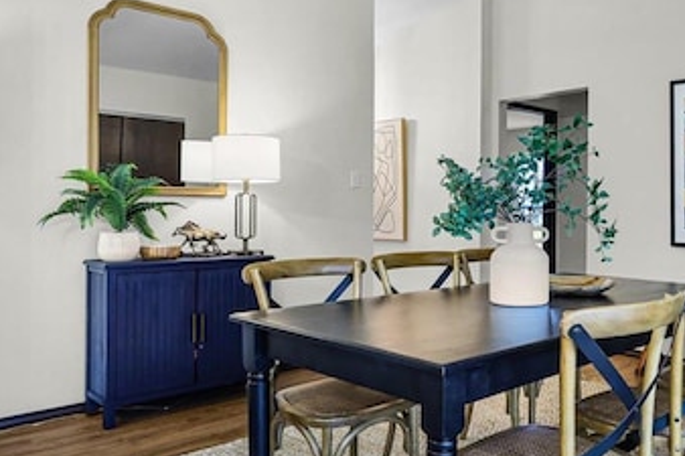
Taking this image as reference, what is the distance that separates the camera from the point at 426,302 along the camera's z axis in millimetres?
2120

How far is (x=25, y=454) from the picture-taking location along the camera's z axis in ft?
9.73

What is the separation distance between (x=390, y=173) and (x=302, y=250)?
6.48ft

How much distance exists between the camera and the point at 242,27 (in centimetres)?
414

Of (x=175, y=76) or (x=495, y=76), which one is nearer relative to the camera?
(x=175, y=76)

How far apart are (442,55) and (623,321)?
4.71 metres

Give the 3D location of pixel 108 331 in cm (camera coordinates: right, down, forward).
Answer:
(-106, 49, 326)

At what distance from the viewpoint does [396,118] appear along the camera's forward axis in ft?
20.0

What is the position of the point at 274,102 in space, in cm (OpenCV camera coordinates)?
(-40, -78, 427)

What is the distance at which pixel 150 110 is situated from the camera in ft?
12.5

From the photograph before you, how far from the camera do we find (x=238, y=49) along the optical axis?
4119mm

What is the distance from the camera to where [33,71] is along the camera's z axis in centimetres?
343

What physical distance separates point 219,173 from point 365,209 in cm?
126

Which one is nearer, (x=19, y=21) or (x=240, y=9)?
(x=19, y=21)

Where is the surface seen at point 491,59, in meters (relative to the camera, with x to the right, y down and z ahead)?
(1.25, -1.40, 5.37)

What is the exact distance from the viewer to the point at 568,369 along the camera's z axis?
47.8 inches

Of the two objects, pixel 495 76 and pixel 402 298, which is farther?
pixel 495 76

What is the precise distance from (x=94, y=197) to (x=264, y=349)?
72.7 inches

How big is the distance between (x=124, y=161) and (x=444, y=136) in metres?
2.82

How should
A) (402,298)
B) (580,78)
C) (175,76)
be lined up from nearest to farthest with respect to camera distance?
(402,298), (175,76), (580,78)

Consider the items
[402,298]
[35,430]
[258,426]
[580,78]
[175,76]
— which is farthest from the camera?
[580,78]

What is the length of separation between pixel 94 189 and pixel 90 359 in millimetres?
854

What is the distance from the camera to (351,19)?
4.61 m
